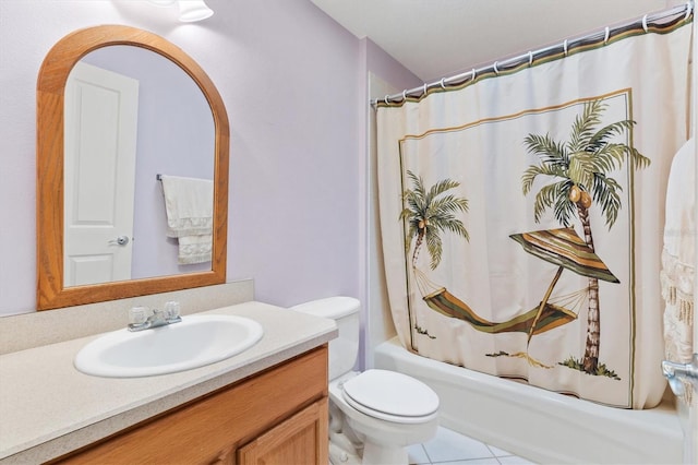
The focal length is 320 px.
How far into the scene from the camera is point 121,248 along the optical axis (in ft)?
3.51

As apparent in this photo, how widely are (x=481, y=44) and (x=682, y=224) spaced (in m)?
1.61

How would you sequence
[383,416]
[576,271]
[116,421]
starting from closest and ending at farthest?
[116,421], [383,416], [576,271]

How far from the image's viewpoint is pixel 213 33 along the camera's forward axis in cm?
128

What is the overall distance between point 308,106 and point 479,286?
1.35 metres

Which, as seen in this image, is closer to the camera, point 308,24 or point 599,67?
point 599,67

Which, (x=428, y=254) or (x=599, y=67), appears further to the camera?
(x=428, y=254)

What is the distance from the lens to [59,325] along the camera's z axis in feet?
2.99

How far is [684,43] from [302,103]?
1.62m

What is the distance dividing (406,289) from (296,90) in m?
1.33

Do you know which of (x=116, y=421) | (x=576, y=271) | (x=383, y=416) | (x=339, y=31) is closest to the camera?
(x=116, y=421)

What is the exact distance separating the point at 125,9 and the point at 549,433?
8.03ft

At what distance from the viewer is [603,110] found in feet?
4.64

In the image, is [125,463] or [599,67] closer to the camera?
[125,463]

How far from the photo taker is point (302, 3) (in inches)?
64.9

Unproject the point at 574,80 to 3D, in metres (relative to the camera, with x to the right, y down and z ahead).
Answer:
(1.06, -0.71, 1.49)

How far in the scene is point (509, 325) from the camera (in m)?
1.70

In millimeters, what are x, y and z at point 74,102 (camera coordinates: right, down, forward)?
(-831, -395, 961)

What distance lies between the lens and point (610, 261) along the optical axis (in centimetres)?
142

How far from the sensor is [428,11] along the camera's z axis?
175 cm

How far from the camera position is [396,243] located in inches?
81.4

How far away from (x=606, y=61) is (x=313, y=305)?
1750mm

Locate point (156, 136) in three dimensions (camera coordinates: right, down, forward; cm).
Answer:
(-70, -35, 116)
